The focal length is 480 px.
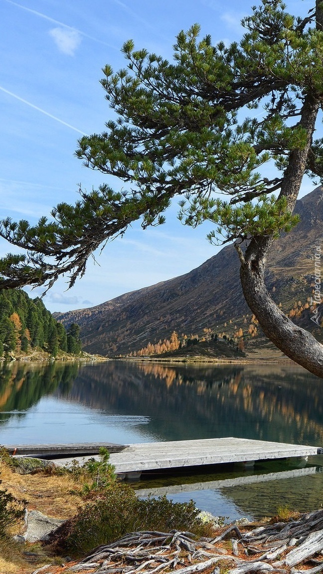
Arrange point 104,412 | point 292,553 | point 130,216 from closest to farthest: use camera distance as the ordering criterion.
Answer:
1. point 292,553
2. point 130,216
3. point 104,412

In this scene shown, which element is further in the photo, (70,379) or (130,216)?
(70,379)

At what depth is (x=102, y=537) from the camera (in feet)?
24.7

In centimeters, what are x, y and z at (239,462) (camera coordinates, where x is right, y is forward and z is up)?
(364, 2231, -818)

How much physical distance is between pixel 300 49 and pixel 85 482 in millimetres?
11705

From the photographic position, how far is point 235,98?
8969 millimetres

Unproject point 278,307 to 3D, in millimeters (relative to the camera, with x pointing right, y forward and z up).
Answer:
(1913, 7836, -343)

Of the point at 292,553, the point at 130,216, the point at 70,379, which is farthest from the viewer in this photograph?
the point at 70,379

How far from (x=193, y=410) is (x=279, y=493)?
24.2 metres

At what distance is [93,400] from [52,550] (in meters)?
41.1

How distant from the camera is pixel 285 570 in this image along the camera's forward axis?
5.91 metres

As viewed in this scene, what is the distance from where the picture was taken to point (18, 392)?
4762 cm

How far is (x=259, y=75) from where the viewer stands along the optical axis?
844 cm

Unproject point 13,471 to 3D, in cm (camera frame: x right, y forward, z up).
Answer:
(-438, 1415, -545)

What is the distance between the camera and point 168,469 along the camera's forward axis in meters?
20.5

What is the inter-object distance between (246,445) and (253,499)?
6674 mm

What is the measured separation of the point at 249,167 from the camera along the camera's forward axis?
6930 millimetres

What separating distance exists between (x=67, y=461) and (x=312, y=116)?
566 inches

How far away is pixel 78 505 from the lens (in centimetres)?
1166

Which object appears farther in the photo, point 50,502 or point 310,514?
point 50,502

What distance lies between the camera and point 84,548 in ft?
25.0

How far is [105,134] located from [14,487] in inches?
351
